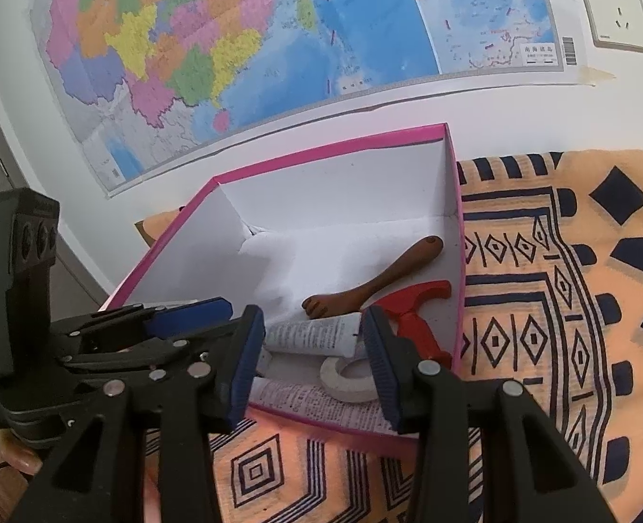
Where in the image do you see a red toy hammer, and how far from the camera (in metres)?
[413, 316], 0.210 metres

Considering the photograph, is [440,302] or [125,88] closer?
[440,302]

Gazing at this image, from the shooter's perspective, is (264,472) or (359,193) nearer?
(264,472)

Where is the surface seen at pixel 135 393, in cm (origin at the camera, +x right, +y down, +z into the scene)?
(-5.5, 4.1, 6.9)

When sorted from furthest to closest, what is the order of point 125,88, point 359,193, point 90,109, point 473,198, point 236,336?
point 90,109
point 125,88
point 359,193
point 473,198
point 236,336

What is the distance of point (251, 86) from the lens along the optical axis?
29.2cm

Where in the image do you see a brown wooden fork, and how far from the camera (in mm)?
(371, 285), 256 mm

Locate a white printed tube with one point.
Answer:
(314, 333)

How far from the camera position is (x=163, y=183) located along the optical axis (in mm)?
482

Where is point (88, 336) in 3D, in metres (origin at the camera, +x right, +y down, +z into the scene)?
(-0.135, 0.047, 0.128)

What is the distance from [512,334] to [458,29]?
26.2 cm

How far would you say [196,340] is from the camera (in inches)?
4.94

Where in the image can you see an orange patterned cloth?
[585,302]

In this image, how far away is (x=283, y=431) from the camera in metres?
0.201

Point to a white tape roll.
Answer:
[348,374]

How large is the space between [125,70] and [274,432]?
53.4 centimetres

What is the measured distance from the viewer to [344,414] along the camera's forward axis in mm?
170

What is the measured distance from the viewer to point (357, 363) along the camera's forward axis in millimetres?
216

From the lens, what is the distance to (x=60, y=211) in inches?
35.97

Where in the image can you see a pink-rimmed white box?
(337, 149)

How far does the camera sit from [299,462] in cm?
17.8

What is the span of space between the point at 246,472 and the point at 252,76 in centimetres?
39.2

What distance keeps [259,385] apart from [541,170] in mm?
313
